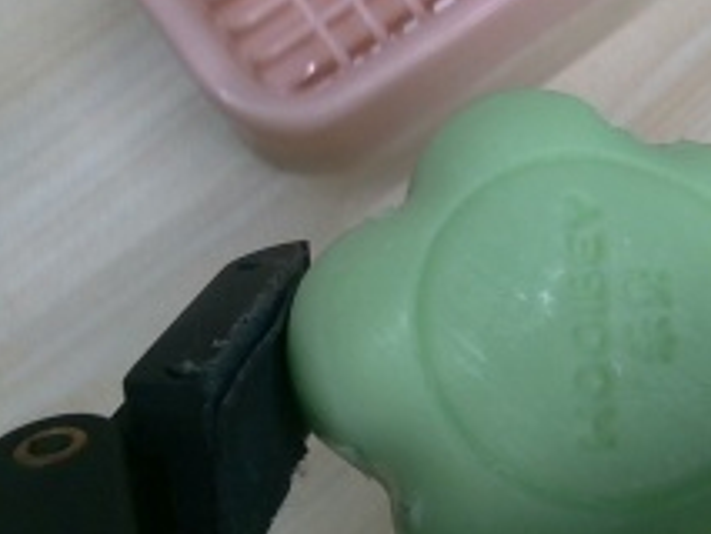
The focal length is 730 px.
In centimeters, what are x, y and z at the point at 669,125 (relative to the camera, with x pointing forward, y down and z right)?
(16.6, -3.5, 7.6)

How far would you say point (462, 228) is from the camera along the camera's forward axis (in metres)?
0.073

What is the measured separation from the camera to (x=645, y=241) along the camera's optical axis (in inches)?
2.72

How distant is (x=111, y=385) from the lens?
0.569 ft

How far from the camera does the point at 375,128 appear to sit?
15.7 centimetres

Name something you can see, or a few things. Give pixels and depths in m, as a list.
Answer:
- green flower-shaped soap [575,362]: 0.069 m

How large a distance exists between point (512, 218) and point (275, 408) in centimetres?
3.3

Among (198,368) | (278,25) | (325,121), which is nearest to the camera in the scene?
(198,368)

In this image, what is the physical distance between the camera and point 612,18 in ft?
0.553

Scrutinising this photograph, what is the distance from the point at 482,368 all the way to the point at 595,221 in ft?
0.061

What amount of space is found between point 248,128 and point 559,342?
0.092 m

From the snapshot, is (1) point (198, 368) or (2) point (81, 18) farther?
(2) point (81, 18)

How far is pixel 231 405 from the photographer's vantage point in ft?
0.236

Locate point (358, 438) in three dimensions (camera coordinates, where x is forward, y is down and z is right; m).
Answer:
(0.074, 0.017, 0.001)

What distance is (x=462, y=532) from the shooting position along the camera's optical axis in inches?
2.83

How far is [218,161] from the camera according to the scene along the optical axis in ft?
0.572

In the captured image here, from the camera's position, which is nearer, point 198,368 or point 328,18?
point 198,368

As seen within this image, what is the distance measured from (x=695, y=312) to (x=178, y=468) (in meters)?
0.052
